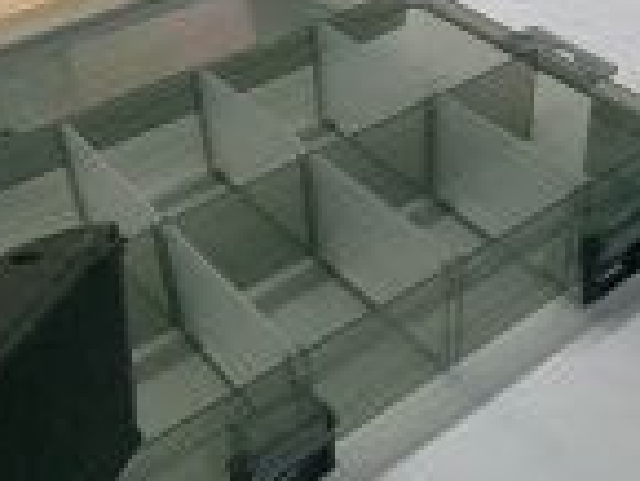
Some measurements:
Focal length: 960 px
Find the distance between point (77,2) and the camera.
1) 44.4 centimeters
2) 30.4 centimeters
1)
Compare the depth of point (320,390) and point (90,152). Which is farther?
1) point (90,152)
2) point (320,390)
1)
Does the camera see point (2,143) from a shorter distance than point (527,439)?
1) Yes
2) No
2)
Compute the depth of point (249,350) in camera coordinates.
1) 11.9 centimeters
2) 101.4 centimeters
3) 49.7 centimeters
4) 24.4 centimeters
4)
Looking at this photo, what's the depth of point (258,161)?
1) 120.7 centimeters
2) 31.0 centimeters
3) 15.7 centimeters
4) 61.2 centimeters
2)
